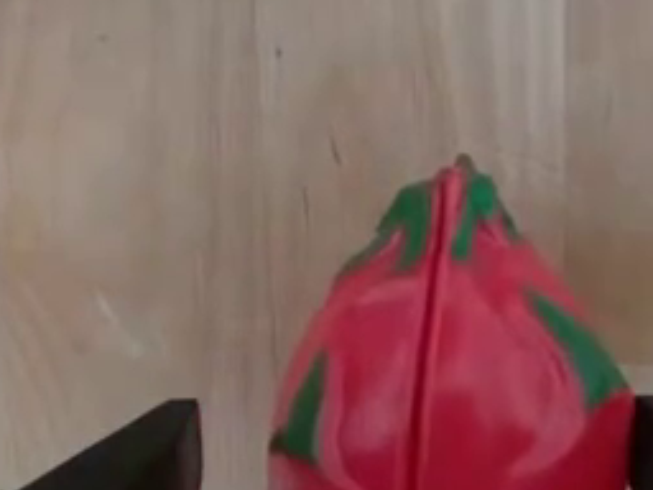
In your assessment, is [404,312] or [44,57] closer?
[404,312]

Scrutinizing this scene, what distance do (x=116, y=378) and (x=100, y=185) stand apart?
3.2 cm

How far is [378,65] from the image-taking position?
0.127 metres

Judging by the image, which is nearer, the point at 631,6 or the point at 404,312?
the point at 404,312

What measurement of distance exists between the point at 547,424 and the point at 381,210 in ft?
0.160

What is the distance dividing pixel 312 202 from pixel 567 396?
53 millimetres

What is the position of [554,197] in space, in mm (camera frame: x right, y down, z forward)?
(35, -7, 127)

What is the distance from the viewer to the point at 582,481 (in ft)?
0.305

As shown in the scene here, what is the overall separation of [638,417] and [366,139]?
0.057 m

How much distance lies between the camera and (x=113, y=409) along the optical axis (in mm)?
139

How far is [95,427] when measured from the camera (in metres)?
0.139

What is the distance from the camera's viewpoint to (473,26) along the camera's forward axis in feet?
0.409

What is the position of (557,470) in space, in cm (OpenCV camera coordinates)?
(2.6, 2.5, 9.1)

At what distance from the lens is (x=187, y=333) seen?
0.444ft

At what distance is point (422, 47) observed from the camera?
12.6 centimetres

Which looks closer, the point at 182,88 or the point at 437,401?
the point at 437,401

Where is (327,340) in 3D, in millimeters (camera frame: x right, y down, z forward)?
(0, 12, 99)

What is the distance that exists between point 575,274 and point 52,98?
0.087m

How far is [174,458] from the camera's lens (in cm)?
9.0

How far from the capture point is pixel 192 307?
135mm

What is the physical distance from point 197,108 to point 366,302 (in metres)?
0.049
